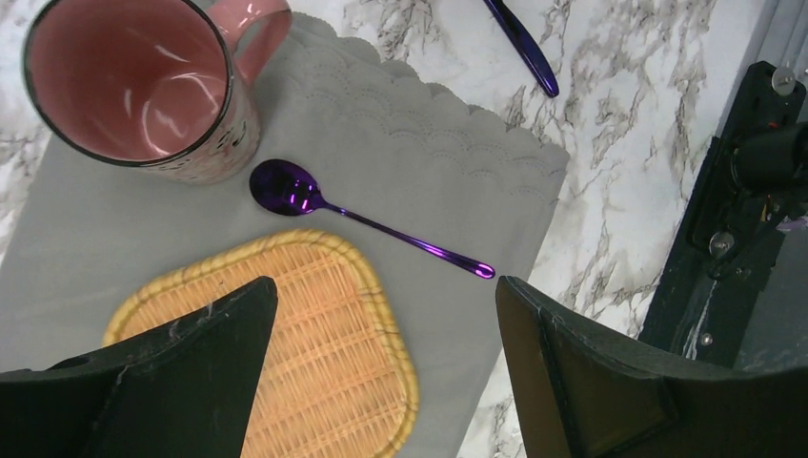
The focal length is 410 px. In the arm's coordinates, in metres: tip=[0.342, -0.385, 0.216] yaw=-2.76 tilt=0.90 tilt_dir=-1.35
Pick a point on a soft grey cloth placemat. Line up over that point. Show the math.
Soft grey cloth placemat: at (419, 162)
Going straight down, the gripper lands at: (352, 262)
Gap right in the image ≈ 0.056 m
Gap up in the image ≈ 0.080 m
Image right, in the arm's axes = (cos(yaw), sin(yaw)) = (cos(-2.76), sin(-2.76)) = (-0.928, -0.372)
Image up, in the arm's axes = (-sin(yaw), cos(yaw)) = (0.372, -0.928)
Move = gap right · image right + gap up · image up = 0.056 · (-0.928, -0.372) + 0.080 · (0.372, -0.928) = (-0.022, -0.095) m
New position = tip + move = (0.342, -0.385) + (-0.022, -0.095) = (0.320, -0.480) m
Distance to move = √((-0.022)² + (-0.095)²) = 0.098 m
Lined up before the move (within 0.02 m)? 0.098 ≥ 0.02, so no
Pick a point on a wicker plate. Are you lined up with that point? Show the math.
Wicker plate: at (334, 405)
Going straight down, the gripper lands at: (352, 262)
Gap right in the image ≈ -0.014 m
Gap up in the image ≈ -0.115 m
Image right, in the arm's axes = (cos(yaw), sin(yaw)) = (cos(-2.76), sin(-2.76)) = (-0.928, -0.372)
Image up, in the arm's axes = (-sin(yaw), cos(yaw)) = (0.372, -0.928)
Move = gap right · image right + gap up · image up = -0.014 · (-0.928, -0.372) + (-0.115) · (0.372, -0.928) = (-0.030, 0.112) m
New position = tip + move = (0.342, -0.385) + (-0.030, 0.112) = (0.312, -0.273) m
Distance to move = √((-0.030)² + 0.112²) = 0.116 m
Lined up (within 0.02 m)? 0.116 ≥ 0.02, so no
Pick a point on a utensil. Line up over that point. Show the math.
Utensil: at (284, 188)
Going straight down, the gripper lands at: (352, 262)
Gap right in the image ≈ -0.049 m
Gap up in the image ≈ 0.054 m
Image right, in the arm's axes = (cos(yaw), sin(yaw)) = (cos(-2.76), sin(-2.76)) = (-0.928, -0.372)
Image up, in the arm's axes = (-sin(yaw), cos(yaw)) = (0.372, -0.928)
Move = gap right · image right + gap up · image up = -0.049 · (-0.928, -0.372) + 0.054 · (0.372, -0.928) = (0.066, -0.032) m
New position = tip + move = (0.342, -0.385) + (0.066, -0.032) = (0.408, -0.417) m
Distance to move = √(0.066² + (-0.032)²) = 0.073 m
Lined up before the move (within 0.02 m)? 0.073 ≥ 0.02, so no
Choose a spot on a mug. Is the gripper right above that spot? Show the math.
Mug: at (138, 78)
Going straight down, the gripper lands at: (352, 262)
Gap right in the image ≈ -0.142 m
Gap up in the image ≈ 0.123 m
Image right, in the arm's axes = (cos(yaw), sin(yaw)) = (cos(-2.76), sin(-2.76)) = (-0.928, -0.372)
Image up, in the arm's axes = (-sin(yaw), cos(yaw)) = (0.372, -0.928)
Move = gap right · image right + gap up · image up = -0.142 · (-0.928, -0.372) + 0.123 · (0.372, -0.928) = (0.178, -0.061) m
New position = tip + move = (0.342, -0.385) + (0.178, -0.061) = (0.520, -0.446) m
Distance to move = √(0.178² + (-0.061)²) = 0.188 m
Lined up (within 0.02 m)? 0.188 ≥ 0.02, so no
